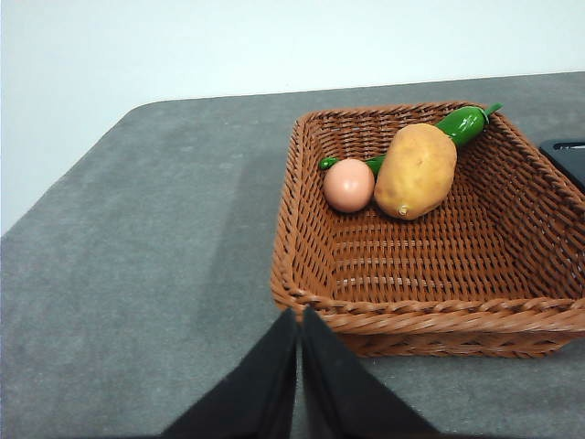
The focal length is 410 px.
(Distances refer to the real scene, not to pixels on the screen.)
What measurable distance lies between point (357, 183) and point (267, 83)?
1.391 feet

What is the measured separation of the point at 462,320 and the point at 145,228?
0.957 ft

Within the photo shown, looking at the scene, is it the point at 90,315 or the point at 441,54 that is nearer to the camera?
the point at 90,315

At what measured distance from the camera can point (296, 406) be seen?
0.736ft

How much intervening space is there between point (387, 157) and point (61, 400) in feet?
0.900

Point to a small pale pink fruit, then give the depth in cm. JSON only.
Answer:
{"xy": [349, 186], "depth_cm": 33.5}

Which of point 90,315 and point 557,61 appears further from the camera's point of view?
point 557,61

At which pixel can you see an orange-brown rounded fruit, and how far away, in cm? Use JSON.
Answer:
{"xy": [416, 170], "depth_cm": 30.8}

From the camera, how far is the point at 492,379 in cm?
23.3

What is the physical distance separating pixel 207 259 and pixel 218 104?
419mm

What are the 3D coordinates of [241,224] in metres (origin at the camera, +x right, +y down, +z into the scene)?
(-0.053, 0.004, 0.377)

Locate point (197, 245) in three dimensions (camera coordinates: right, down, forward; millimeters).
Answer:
(-87, 22, 354)

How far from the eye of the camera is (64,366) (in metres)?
0.259

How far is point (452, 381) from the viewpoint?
0.233 meters

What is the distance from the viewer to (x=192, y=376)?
24.6 cm

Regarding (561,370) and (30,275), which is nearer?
(561,370)

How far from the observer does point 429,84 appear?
69.0cm

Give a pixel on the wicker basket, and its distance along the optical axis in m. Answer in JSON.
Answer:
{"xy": [311, 274], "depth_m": 0.262}

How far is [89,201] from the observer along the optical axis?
0.432 meters

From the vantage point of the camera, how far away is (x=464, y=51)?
0.674 meters

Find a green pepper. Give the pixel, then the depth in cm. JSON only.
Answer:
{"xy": [462, 122], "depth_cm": 37.9}
